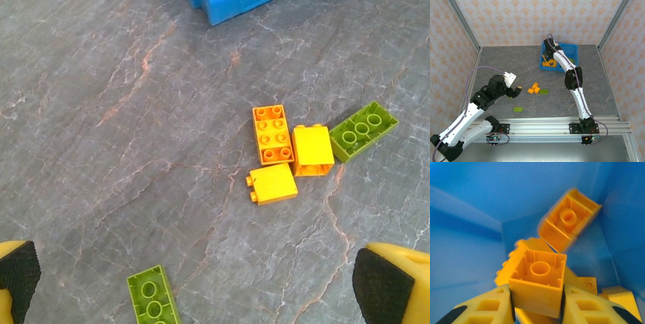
Say the depth of the green lego near (153, 301). Tell me briefly.
27.2 cm from the camera.
For the green lego near (153, 301), what's the left/right correction for the gripper? Tell me briefly.
Best guess: 3.5 cm to the left.
